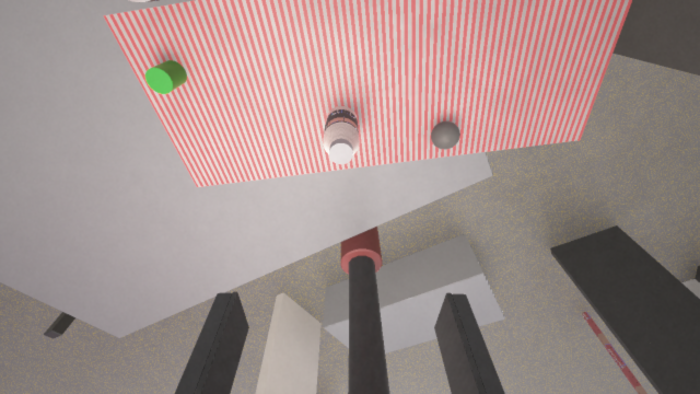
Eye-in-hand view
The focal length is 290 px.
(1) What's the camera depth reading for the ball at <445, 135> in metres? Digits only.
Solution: 0.42
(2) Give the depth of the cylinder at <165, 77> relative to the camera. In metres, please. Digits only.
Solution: 0.36
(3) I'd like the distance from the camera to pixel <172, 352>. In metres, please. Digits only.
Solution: 2.27
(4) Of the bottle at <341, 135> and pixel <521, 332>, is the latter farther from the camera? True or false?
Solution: true
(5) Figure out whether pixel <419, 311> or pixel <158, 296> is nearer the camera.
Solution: pixel <158, 296>
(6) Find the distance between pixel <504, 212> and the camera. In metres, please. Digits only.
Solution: 1.46
